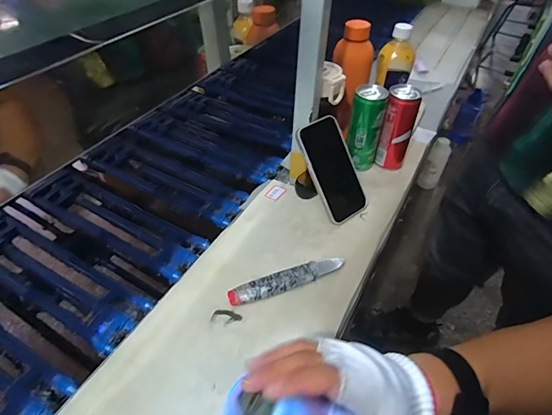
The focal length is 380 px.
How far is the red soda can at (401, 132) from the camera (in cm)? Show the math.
Endpoints: (408, 83), (390, 170)
True span ≈ 15.6 cm
Span in pixels = √((408 − 390)² + (170 − 83)²) = 89 px
Depth = focal length × true span / span in pixels = 380 × 15.6 / 89 = 66.6 cm
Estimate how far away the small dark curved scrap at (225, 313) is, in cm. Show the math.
Endpoints: (211, 315), (242, 319)
True span ≈ 4.0 cm
Span in pixels = √((242 − 211)² + (319 − 315)²) = 31 px
Depth = focal length × true span / span in pixels = 380 × 4.0 / 31 = 49.0 cm
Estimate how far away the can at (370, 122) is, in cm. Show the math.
Endpoints: (373, 84), (357, 170)
True span ≈ 15.4 cm
Span in pixels = √((373 − 357)² + (170 − 84)²) = 87 px
Depth = focal length × true span / span in pixels = 380 × 15.4 / 87 = 67.3 cm
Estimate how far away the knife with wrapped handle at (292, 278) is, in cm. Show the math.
Endpoints: (228, 300), (344, 260)
True span ≈ 16.8 cm
Span in pixels = √((344 − 228)² + (300 − 260)²) = 123 px
Depth = focal length × true span / span in pixels = 380 × 16.8 / 123 = 51.9 cm
